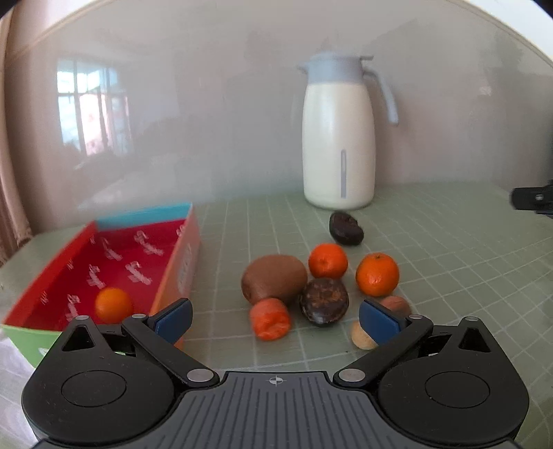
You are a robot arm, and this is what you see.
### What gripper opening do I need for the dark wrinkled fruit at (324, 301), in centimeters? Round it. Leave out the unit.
4

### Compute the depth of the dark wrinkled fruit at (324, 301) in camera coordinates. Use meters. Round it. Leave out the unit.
0.20

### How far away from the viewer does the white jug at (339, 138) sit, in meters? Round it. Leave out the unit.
0.37

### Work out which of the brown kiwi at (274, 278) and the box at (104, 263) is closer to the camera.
brown kiwi

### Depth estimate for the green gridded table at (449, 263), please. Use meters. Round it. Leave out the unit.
0.27

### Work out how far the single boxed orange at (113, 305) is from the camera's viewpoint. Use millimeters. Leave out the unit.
195

